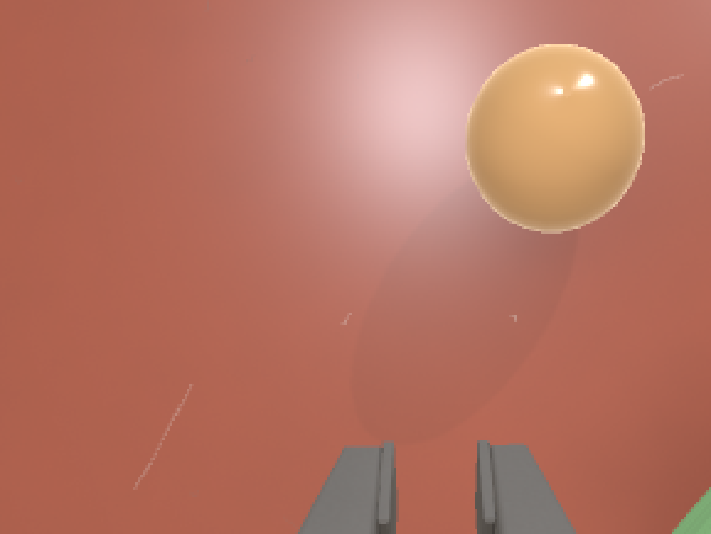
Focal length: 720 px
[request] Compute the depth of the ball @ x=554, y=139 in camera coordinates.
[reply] 15.6 cm
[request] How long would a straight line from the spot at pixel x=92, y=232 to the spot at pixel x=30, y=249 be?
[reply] 1.7 cm
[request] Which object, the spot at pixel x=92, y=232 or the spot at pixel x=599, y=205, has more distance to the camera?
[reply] The spot at pixel x=92, y=232
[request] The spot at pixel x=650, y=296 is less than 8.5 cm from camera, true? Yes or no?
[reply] No
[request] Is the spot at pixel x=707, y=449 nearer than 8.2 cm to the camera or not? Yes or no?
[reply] No
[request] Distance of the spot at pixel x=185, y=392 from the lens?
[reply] 19.0 cm
